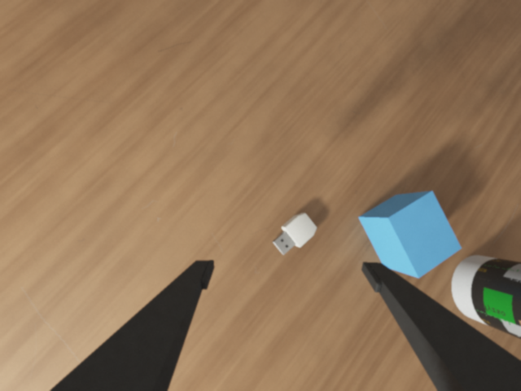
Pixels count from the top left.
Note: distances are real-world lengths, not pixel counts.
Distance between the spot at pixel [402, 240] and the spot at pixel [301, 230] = 0.065 metres
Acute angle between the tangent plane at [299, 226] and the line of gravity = 90°
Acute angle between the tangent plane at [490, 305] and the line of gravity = 0°
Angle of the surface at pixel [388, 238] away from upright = 0°
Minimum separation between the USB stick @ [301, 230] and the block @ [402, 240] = 0.039 metres
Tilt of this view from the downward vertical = 11°
